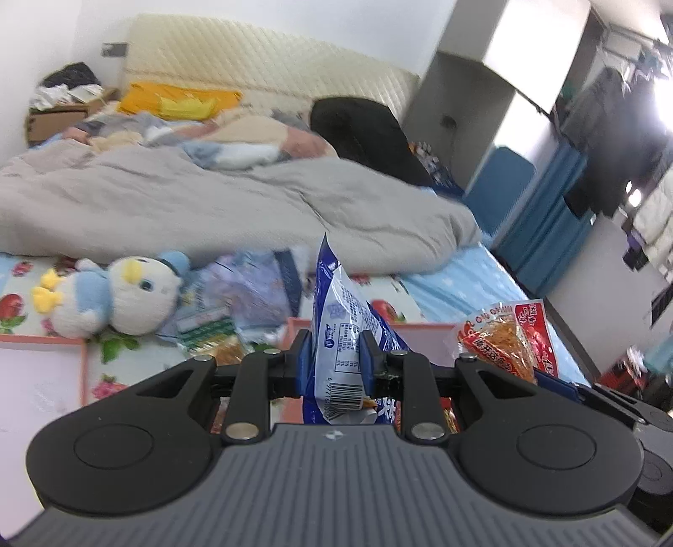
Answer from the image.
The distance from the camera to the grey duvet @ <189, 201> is 63.3 cm.
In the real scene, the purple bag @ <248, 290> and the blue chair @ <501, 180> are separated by 175.7 cm, point to point.
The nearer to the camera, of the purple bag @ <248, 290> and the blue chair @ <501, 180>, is the purple bag.
